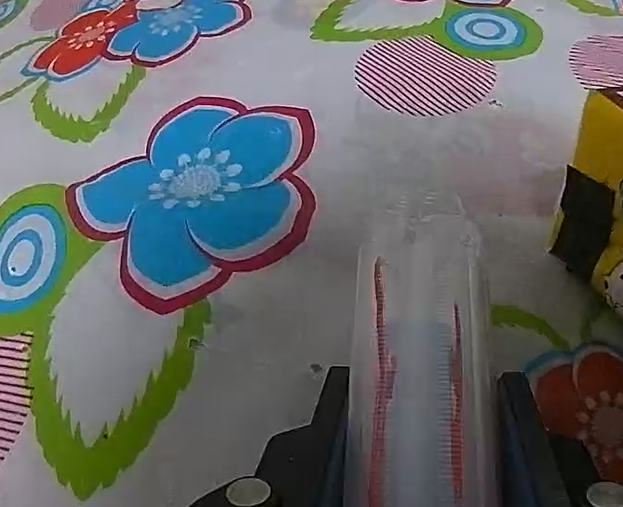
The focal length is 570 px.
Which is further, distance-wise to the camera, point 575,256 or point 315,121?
point 315,121

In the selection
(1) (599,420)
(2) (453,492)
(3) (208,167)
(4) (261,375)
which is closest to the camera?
(2) (453,492)

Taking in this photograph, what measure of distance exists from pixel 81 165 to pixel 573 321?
0.573ft

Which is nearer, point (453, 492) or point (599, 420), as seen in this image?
point (453, 492)

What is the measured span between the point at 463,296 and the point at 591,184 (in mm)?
46

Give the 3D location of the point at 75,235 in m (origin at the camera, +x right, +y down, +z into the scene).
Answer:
(-0.079, -0.005, 0.180)

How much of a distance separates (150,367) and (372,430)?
7.3 centimetres

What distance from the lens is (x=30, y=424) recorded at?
0.457ft

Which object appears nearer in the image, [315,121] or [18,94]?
[315,121]

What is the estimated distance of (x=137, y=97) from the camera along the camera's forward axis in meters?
0.224

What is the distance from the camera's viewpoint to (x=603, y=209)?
0.121 meters

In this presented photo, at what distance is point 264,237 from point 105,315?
0.171 feet

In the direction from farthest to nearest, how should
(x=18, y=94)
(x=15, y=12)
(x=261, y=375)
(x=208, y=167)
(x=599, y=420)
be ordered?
(x=15, y=12) → (x=18, y=94) → (x=208, y=167) → (x=261, y=375) → (x=599, y=420)

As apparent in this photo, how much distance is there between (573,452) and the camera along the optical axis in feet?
0.272

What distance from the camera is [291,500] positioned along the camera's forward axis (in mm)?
79

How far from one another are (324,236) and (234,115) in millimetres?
70

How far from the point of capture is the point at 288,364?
0.461 ft

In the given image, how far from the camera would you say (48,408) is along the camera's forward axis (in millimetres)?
142

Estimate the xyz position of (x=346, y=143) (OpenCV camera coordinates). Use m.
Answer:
(0.011, -0.036, 0.187)

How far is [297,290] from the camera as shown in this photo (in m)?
0.154

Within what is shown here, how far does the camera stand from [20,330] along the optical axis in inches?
6.27

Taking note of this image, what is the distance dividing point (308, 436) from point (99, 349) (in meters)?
0.082

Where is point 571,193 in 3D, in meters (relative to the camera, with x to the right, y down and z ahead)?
(0.064, -0.015, 0.130)
